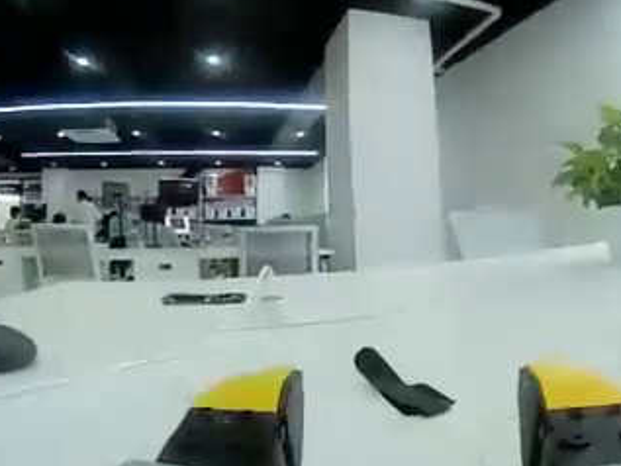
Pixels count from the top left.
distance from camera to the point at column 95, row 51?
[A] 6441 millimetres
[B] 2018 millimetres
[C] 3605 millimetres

[C] 3605 millimetres

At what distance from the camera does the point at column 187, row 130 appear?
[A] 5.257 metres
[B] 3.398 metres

[A] 5.257 metres

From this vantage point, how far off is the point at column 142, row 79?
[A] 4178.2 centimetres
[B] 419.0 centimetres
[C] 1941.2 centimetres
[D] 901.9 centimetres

[B] 419.0 centimetres

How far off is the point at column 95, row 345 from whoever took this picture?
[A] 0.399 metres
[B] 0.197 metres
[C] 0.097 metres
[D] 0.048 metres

[A] 0.399 metres

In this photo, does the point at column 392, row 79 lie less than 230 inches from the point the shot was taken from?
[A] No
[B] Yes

[B] Yes

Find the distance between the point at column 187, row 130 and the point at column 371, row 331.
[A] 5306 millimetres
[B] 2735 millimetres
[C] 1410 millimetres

[A] 5306 millimetres

